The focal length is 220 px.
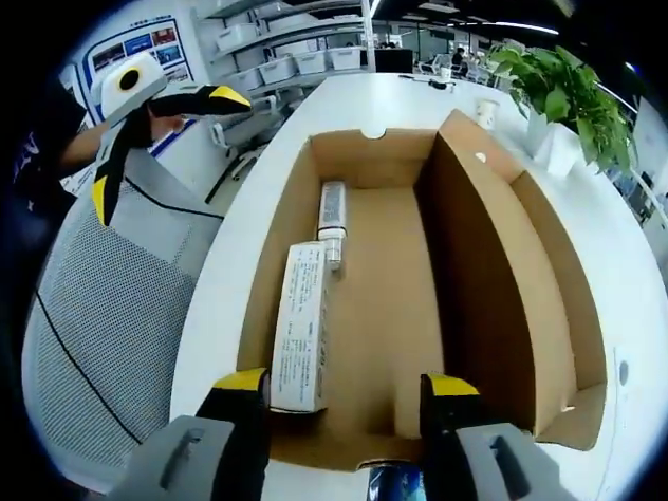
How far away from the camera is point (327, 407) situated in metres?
0.14

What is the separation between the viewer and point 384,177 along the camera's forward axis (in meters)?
0.27

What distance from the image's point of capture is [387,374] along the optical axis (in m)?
0.15

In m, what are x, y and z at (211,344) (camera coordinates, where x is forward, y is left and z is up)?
(0.193, 0.129, -0.094)

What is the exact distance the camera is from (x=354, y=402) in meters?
0.14

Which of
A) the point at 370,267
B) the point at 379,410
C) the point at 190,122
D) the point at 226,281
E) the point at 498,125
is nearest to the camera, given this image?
the point at 379,410

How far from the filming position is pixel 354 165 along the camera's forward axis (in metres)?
0.26

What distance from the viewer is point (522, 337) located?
8.1 cm

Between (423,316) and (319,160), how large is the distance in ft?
0.69

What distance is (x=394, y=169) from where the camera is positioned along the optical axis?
0.863 feet

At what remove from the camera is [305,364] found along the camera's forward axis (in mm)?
114

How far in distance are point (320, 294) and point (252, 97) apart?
7.536 feet

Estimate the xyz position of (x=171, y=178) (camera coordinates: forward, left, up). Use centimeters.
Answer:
(25.0, 23.6, 11.1)

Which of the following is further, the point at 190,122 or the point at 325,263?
the point at 190,122

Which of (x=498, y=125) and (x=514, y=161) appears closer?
(x=514, y=161)

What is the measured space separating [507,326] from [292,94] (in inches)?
127.24

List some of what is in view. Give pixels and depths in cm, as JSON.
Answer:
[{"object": "slim white tube", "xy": [332, 215], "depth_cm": 23.1}, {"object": "open brown cardboard shoe box", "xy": [420, 304], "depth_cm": 18.7}, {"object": "white desk", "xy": [240, 262], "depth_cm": 25.2}, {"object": "long white carton", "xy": [301, 326], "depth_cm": 12.8}]

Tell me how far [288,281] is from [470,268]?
0.14 m
